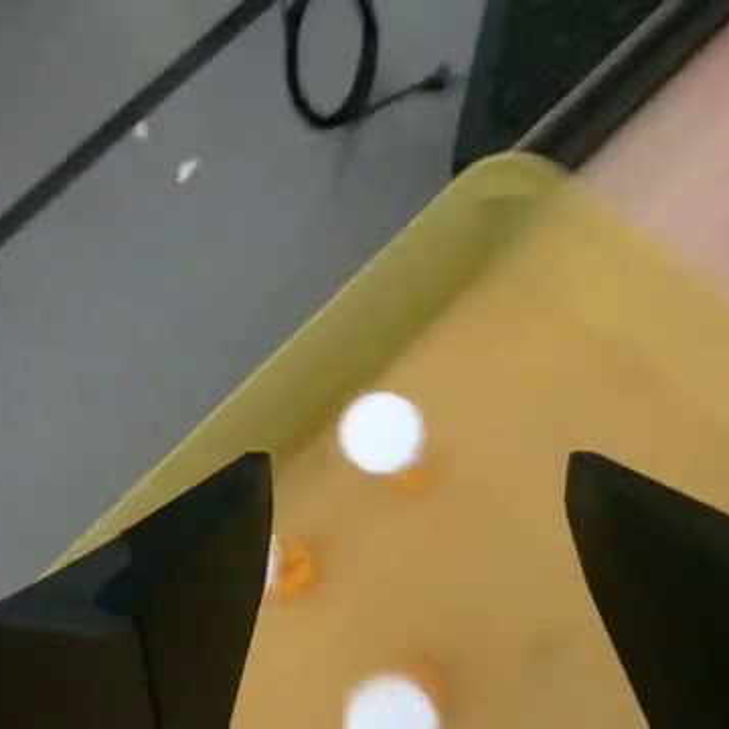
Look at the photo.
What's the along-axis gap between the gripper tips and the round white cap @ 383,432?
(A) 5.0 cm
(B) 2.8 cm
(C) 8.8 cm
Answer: C
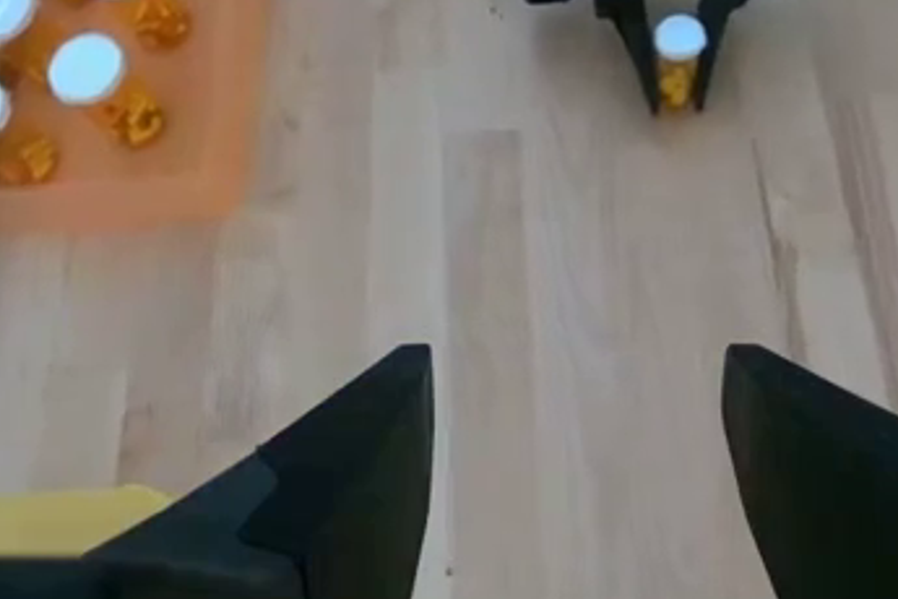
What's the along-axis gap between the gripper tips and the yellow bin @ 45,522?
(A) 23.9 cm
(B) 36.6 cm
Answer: A
